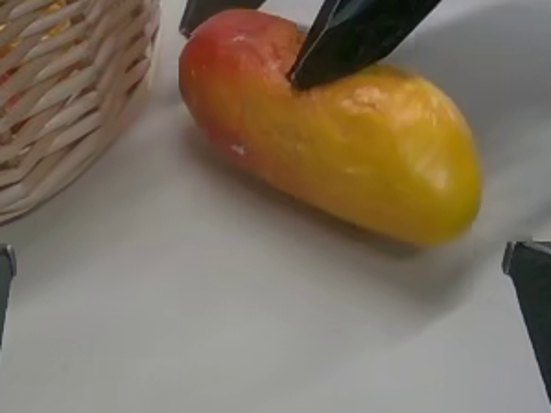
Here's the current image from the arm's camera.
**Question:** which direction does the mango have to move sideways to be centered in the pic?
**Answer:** left

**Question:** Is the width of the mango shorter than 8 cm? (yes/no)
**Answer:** Yes

